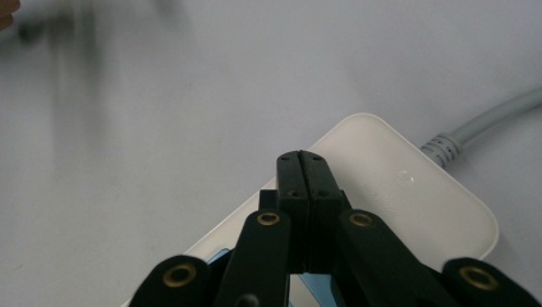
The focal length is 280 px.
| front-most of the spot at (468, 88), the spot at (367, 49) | spot at (468, 88) |
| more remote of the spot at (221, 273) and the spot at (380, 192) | spot at (380, 192) |
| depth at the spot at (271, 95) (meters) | 0.169 |
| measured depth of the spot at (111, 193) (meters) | 0.171 |
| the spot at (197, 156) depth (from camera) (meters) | 0.166 |
